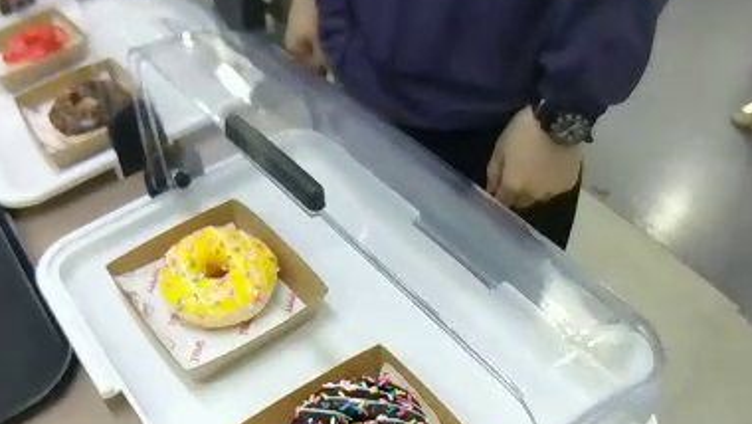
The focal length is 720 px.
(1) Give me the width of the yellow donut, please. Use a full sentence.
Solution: To grasp the yellow donut, the gripper must open about 3.5 in.
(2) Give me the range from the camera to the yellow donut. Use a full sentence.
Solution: The yellow donut lies at roughly 23.2 in from the camera.
